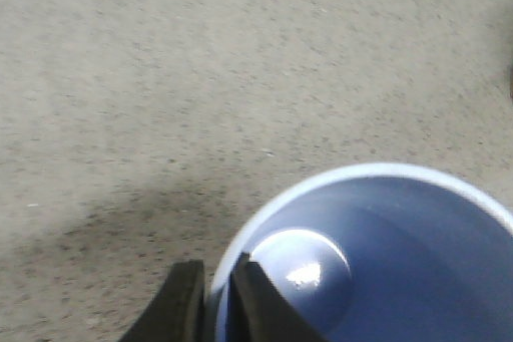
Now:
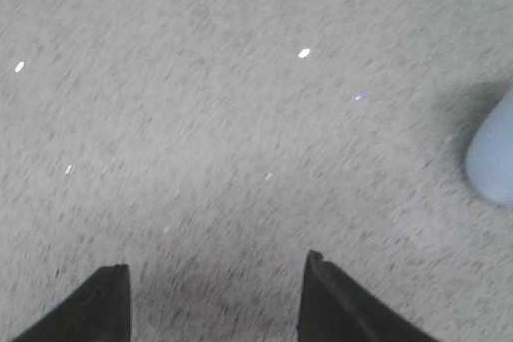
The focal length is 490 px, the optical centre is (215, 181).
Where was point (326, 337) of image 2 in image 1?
on the gripper
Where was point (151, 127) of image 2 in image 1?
out of view
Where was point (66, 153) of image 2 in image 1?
out of view
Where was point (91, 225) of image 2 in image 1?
out of view
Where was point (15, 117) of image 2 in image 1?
out of view
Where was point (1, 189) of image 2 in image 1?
out of view
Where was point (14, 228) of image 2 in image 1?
out of view
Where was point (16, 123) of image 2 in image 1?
out of view
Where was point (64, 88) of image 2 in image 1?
out of view
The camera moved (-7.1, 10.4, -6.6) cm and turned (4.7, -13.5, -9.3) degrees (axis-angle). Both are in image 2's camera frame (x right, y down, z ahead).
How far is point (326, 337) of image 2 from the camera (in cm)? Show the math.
In image 1: it moves with the camera, so can't triangulate
Depth ≈ 10.3 cm
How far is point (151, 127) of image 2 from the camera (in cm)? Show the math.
In image 1: out of view, so can't triangulate
Depth ≈ 35.2 cm
